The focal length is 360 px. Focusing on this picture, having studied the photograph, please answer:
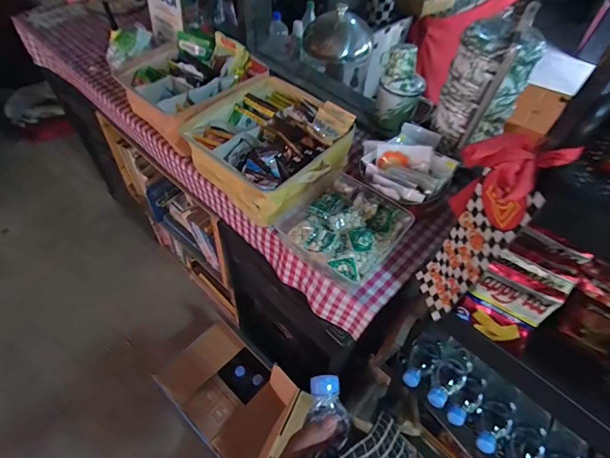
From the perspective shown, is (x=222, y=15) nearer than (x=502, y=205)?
No

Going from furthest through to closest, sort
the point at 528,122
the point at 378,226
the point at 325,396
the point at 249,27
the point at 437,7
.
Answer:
the point at 437,7 → the point at 249,27 → the point at 528,122 → the point at 378,226 → the point at 325,396

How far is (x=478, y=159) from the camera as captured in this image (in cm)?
39.3

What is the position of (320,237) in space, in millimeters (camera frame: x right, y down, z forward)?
(27, 15, 648)

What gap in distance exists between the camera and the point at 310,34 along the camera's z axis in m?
1.110

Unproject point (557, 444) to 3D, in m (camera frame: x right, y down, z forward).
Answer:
(0.532, 0.452, 0.761)

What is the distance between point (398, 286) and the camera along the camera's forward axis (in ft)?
2.199

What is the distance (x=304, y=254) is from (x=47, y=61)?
1.269 m

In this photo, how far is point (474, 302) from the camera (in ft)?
1.992

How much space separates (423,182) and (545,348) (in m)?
0.377

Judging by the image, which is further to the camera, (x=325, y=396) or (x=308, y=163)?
(x=308, y=163)

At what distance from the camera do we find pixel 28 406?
4.287 feet

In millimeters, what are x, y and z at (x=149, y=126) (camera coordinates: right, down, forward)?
(-407, -268, 946)

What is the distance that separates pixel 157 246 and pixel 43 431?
0.849m

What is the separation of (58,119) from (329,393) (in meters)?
2.498

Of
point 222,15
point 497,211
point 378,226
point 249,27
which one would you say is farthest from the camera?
point 222,15

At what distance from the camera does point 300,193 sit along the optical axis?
0.741 metres

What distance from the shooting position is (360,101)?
0.979 m

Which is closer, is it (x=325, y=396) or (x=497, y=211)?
(x=325, y=396)

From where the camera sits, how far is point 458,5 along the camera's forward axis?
7.002 ft

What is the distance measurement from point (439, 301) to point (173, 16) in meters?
0.999

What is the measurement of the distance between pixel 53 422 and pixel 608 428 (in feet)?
5.353

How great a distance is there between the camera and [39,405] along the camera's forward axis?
131.6cm
